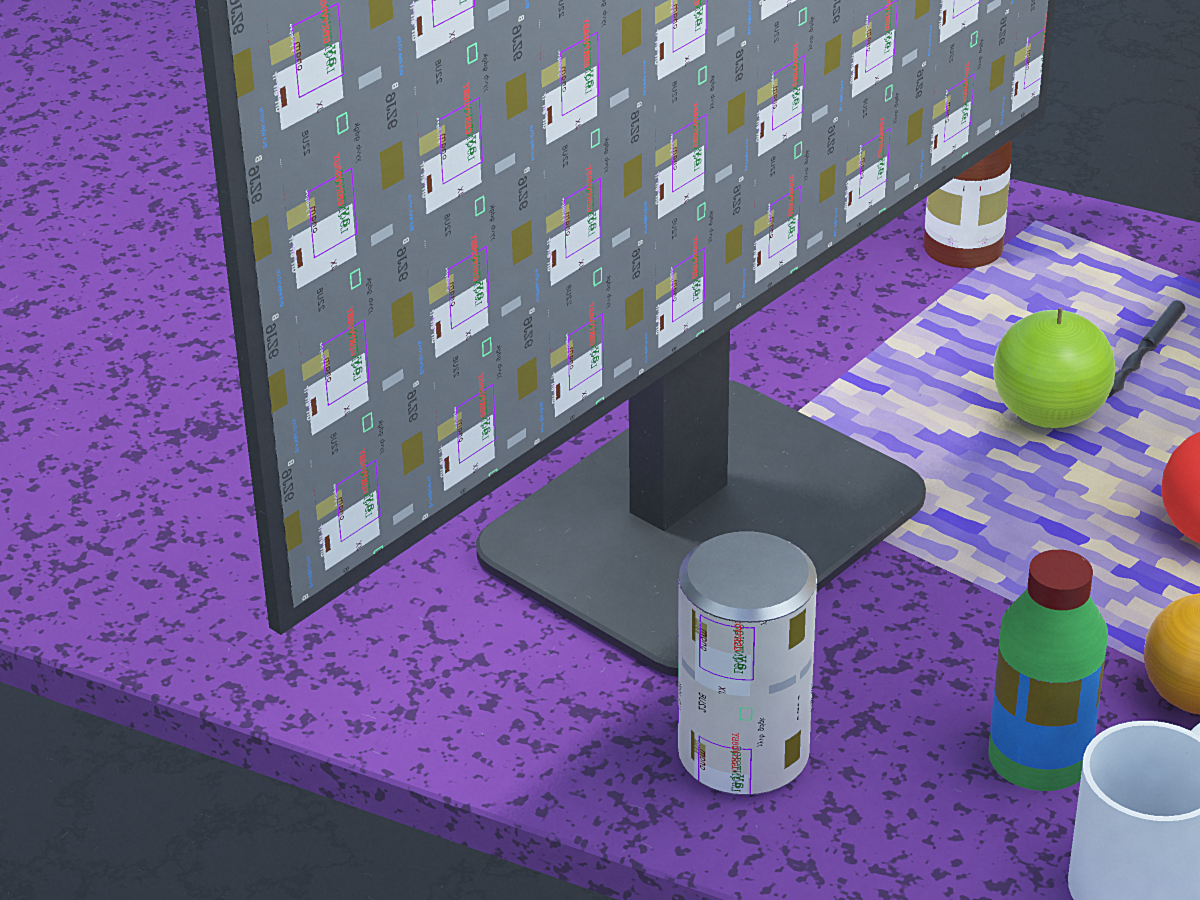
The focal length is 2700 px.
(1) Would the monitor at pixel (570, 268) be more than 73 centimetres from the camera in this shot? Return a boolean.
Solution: true
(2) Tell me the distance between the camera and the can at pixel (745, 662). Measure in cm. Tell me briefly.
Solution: Somewhere near 128 centimetres.
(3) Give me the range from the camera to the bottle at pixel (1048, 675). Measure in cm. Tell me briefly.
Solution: Roughly 130 centimetres.
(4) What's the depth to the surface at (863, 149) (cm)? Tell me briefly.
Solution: 147 centimetres from the camera.
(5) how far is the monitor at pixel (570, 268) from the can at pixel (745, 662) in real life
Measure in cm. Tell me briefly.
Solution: roughly 21 centimetres
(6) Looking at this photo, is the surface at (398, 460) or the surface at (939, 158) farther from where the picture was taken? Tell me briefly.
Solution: The surface at (939, 158), I'd say.
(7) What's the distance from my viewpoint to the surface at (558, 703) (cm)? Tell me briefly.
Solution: Maybe 140 centimetres.
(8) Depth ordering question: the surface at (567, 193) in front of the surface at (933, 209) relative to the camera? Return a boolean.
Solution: true
